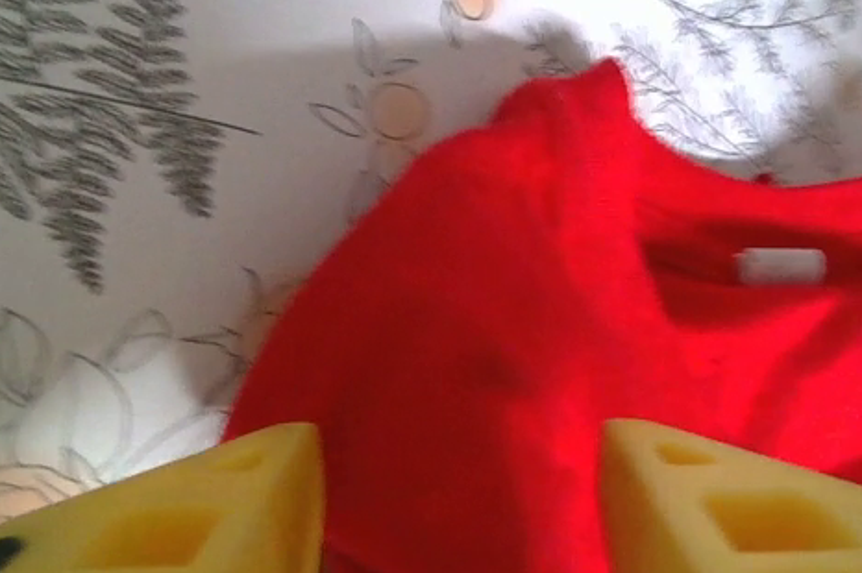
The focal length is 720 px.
Prompt: Rotate the picture 90 degrees anticlockwise: which edge, top or bottom, is the small white label at 761,263 now closer to?
(A) bottom
(B) top
Response: B

Prompt: Assuming x increases rightward, does the small white label at 761,263 have a smaller x-coordinate than the image's centre pixel?
(A) no
(B) yes
Response: A

